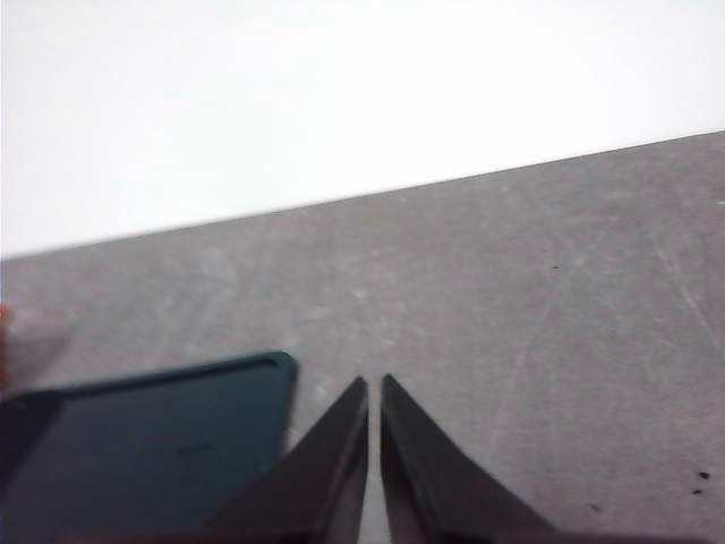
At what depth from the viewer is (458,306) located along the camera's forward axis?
1.475ft

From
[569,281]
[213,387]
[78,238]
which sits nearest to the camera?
[213,387]

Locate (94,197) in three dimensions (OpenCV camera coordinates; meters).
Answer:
(-0.399, -0.105, 0.740)

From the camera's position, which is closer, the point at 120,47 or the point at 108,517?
the point at 108,517

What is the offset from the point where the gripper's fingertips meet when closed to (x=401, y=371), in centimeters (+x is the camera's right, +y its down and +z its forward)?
(2.2, 4.7, 26.5)

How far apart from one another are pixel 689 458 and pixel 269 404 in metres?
0.27

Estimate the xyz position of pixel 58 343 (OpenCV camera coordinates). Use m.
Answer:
(-0.317, 0.075, 0.520)

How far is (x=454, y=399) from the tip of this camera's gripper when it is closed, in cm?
24.4

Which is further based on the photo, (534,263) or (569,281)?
(534,263)

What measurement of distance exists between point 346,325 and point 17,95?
0.56 m

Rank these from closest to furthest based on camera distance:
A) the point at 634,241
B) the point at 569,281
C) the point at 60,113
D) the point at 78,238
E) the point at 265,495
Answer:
the point at 265,495 → the point at 569,281 → the point at 634,241 → the point at 60,113 → the point at 78,238

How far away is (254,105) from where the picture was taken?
670 mm

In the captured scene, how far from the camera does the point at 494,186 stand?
0.68 meters

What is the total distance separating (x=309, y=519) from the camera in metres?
0.07

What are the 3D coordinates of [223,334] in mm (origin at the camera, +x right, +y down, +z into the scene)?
(-139, 60, 480)

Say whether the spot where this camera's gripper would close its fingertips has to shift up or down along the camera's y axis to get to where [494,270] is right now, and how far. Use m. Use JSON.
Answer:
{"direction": "up", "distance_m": 0.030}

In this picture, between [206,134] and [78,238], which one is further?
[78,238]

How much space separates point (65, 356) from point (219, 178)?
0.32 m

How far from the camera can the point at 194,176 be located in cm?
72.1

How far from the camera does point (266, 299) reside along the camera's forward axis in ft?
1.72

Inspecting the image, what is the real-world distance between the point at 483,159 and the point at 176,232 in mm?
451

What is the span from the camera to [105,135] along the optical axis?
69.2cm

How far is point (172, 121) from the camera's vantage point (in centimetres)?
68.1

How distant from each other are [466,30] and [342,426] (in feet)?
2.06

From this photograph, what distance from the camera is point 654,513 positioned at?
0.845 ft

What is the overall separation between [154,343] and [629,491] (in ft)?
1.34

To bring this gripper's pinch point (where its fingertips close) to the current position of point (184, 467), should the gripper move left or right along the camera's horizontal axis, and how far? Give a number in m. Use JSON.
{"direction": "left", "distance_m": 0.125}
